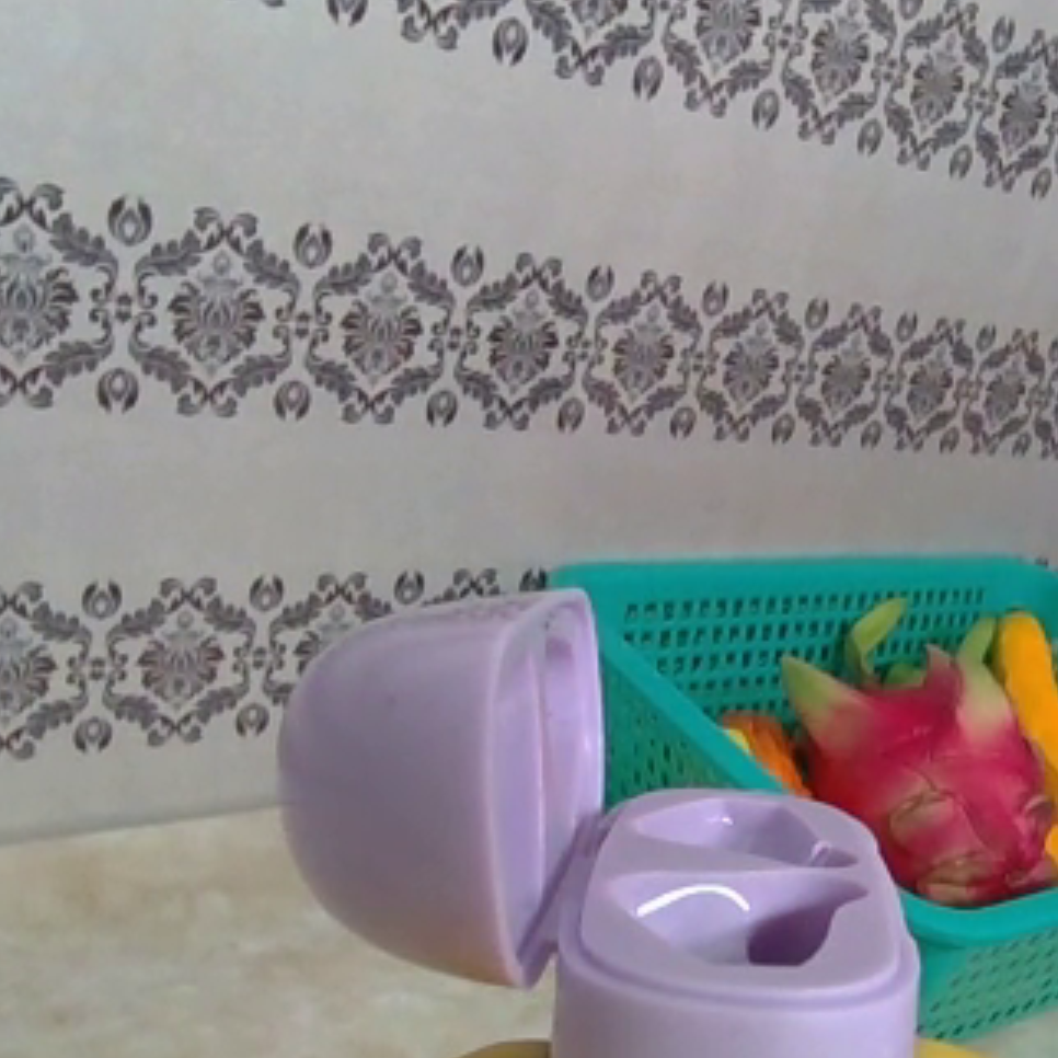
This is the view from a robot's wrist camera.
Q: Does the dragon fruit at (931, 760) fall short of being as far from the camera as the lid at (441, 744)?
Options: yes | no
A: no
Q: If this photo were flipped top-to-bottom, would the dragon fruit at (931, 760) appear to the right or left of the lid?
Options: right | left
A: right
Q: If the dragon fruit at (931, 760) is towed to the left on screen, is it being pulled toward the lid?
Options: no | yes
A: yes
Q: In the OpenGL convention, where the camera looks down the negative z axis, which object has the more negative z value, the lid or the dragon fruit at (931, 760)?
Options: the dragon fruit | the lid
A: the dragon fruit
